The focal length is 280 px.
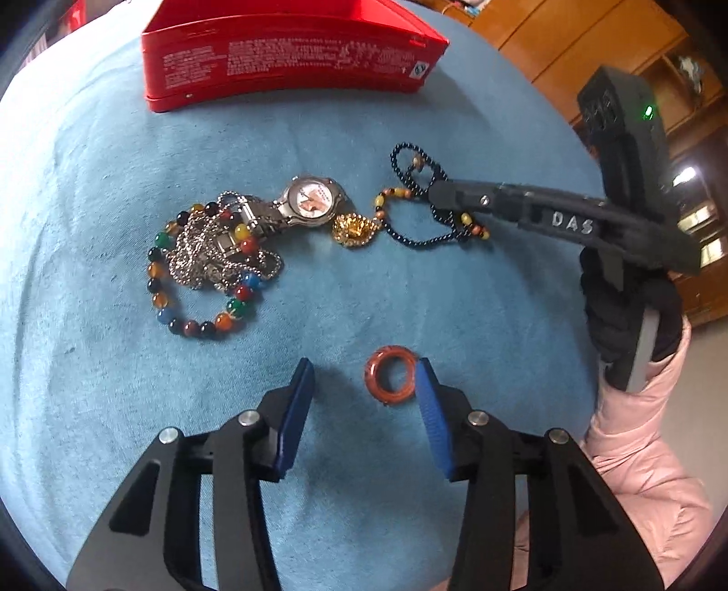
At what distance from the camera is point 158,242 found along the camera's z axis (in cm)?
10.6

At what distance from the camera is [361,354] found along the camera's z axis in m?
0.134

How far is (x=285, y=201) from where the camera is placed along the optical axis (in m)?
0.135

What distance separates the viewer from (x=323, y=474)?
11.0 centimetres

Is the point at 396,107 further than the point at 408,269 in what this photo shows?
Yes

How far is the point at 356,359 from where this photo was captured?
133 mm

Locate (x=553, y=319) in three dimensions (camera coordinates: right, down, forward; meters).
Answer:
(0.162, 0.018, 0.202)

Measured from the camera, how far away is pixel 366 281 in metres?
0.146

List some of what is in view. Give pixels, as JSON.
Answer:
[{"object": "red ring", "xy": [390, 381]}]

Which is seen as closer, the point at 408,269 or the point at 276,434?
the point at 276,434

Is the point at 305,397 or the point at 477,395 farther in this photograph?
the point at 477,395

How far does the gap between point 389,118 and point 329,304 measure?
0.163 meters

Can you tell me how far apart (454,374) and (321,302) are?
3.32 inches

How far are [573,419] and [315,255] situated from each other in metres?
0.259

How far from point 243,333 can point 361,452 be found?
0.079 metres

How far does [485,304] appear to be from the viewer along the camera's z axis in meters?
0.174

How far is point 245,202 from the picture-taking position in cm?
10.9

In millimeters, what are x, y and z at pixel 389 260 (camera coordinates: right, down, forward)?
(13, -21, 155)
